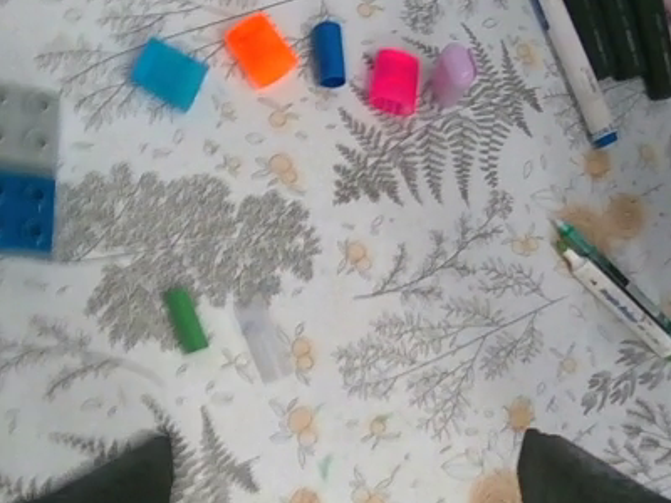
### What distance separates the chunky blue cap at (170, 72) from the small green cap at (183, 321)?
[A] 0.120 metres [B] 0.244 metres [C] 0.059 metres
[A]

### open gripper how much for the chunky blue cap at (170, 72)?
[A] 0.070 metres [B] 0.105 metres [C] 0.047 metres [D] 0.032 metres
[D]

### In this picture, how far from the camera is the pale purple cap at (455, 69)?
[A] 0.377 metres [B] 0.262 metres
[A]

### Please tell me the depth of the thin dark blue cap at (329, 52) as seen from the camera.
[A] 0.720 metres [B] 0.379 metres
[B]

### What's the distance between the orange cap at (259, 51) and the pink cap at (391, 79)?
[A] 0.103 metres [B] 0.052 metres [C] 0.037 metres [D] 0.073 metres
[D]

